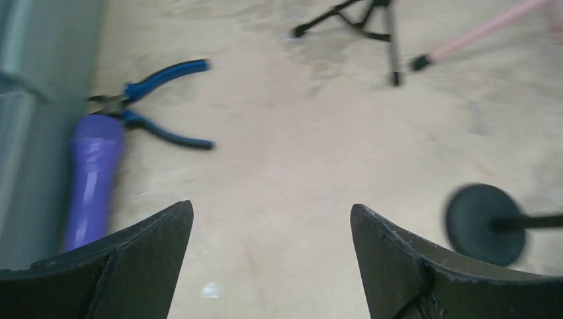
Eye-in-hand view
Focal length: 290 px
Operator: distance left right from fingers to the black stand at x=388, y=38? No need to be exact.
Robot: right by 16 cm
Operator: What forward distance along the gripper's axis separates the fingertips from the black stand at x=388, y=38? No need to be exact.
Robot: 34 cm
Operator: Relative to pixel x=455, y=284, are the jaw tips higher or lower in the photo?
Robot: higher
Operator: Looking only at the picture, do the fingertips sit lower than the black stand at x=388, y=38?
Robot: yes
